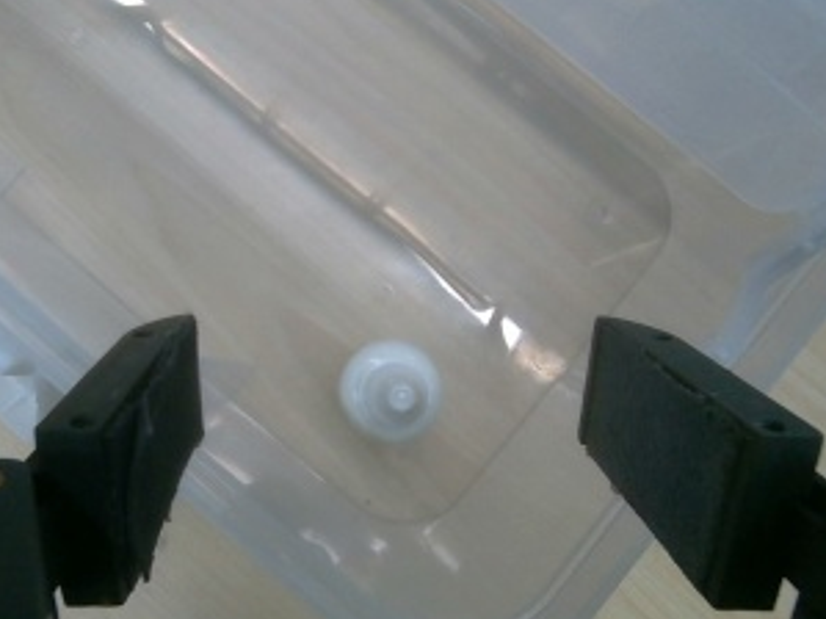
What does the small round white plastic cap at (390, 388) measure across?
~3.8 cm.
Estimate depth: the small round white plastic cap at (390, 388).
~23.1 cm.
